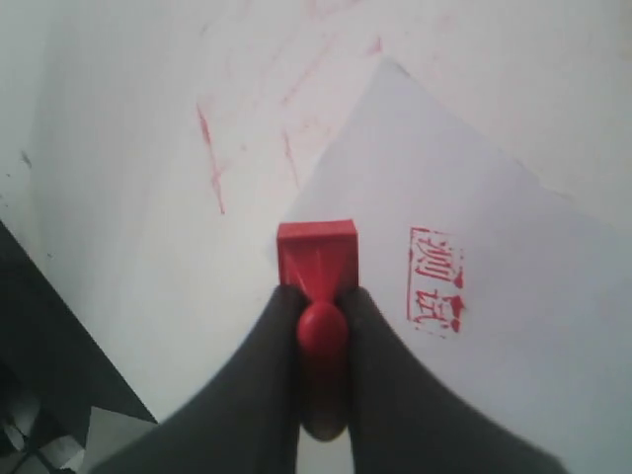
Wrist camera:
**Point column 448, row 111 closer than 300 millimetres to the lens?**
yes

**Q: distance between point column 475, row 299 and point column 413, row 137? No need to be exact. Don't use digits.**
sixty millimetres

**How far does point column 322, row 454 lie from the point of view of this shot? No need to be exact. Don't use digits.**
two hundred twenty millimetres

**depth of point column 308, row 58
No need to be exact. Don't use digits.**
one hundred eighty-four millimetres

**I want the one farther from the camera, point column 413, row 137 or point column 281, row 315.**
point column 413, row 137

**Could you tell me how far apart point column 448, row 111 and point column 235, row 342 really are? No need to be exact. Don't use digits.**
one hundred forty-seven millimetres

